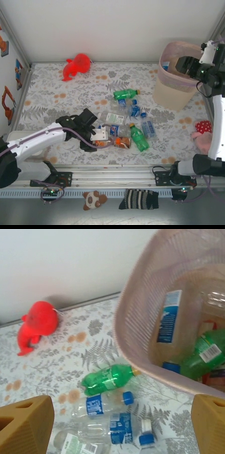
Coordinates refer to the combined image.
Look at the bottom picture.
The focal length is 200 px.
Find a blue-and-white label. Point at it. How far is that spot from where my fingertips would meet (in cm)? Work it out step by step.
Where the fingertips would meet: pixel (122, 404), depth ≈ 9.4 cm
Blue-and-white label: pixel (169, 319), depth ≈ 32.2 cm
Forward = object depth − fingertip depth = 32.2 − 9.4 = 22.8 cm
Right of the fingertips ≈ 7.7 cm
Down from the fingertips ≈ -5.4 cm
Total distance = √(forward² + right² + down²) = √(22.8² + 7.7² + (-5.4)²) = 24.7 cm
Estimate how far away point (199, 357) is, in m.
0.336
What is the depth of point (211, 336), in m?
0.340
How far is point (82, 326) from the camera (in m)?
0.696
